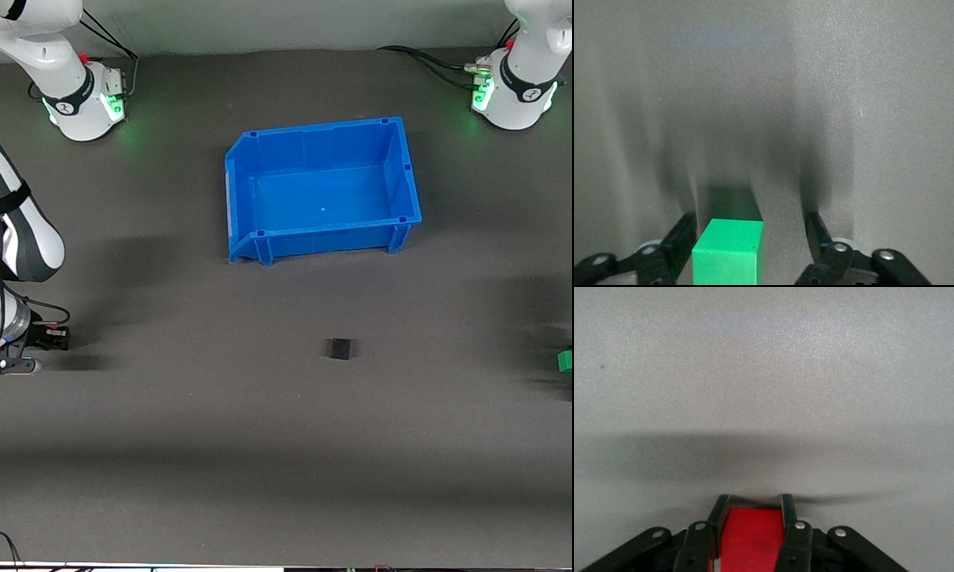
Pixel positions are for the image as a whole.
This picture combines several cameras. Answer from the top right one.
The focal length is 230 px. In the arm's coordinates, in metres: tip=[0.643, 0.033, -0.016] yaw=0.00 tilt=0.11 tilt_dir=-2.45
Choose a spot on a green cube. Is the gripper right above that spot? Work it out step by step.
Green cube: at (729, 252)
Spot straight below the gripper: (751, 231)
Gap right in the image ≈ -0.005 m
Gap up in the image ≈ 0.013 m (measured parallel to the ground, though from here the point appears below the landing spot)
Image right, in the arm's axes = (cos(yaw), sin(yaw)) = (cos(0.00), sin(0.00)) = (1.000, 0.000)
Image up, in the arm's axes = (-sin(yaw), cos(yaw)) = (0.000, 1.000)
Move = gap right × image right + gap up × image up = -0.005 × (1.000, 0.000) + 0.013 × (0.000, 1.000) = (-0.005, 0.013) m
Target = tip + move = (0.643, 0.033) + (-0.005, 0.013) = (0.638, 0.046) m
Distance to move = √((-0.005)² + 0.013²) = 0.014 m
Lined up (within 0.02 m)? 0.014 < 0.02, so yes
